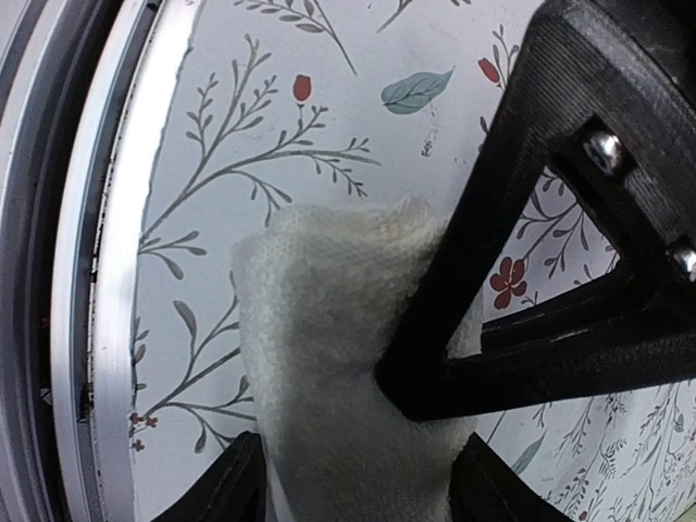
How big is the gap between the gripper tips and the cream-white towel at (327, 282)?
approx 4.8 centimeters

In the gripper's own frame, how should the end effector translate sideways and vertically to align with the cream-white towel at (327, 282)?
left by 0.6 centimeters; up by 4.6 centimeters

